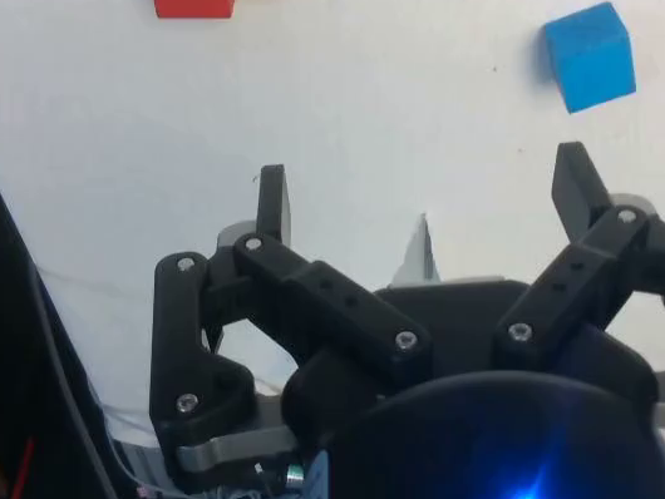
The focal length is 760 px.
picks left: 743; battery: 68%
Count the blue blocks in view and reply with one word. One
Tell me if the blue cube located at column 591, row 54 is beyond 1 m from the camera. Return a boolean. false
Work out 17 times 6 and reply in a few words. It's 102.
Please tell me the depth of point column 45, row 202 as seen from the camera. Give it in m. 0.687 m
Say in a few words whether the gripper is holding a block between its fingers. No, it's holding nothing.
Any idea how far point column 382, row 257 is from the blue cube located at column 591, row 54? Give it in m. 0.278 m
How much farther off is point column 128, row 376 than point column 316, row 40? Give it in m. 0.287 m
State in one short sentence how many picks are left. There are 743 picks left.
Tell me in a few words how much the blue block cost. Can't tell from the photo.
